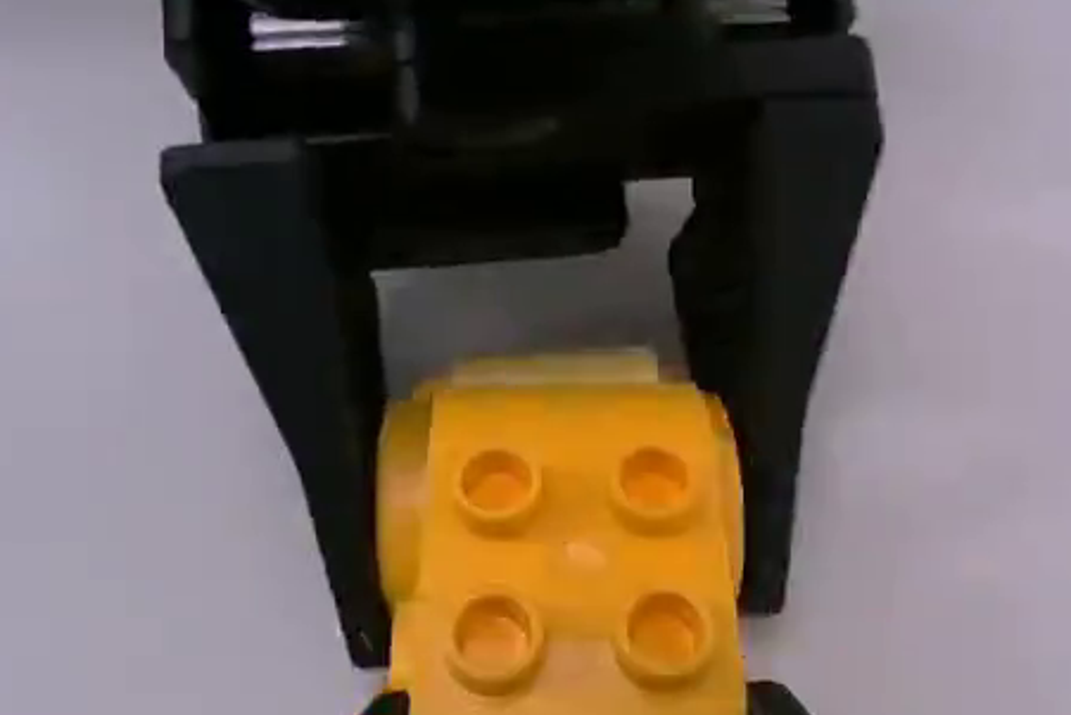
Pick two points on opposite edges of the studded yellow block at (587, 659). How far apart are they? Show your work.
Real size ≈ 3.6 cm
Edge pixels: (392, 666), (738, 655)
Apparent size = √((738 − 392)² + (666 − 655)²) = 346 px
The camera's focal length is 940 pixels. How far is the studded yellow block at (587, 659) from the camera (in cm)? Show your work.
Distance = focal length × real size / apparent size = 940 × 3.6 / 346 = 9.8 cm
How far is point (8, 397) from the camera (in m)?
0.189
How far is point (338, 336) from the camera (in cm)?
12.5
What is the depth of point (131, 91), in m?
0.245
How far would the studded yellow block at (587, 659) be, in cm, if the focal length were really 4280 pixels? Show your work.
Distance = focal length × real size / apparent size = 4280 × 3.6 / 346 = 44.5 cm
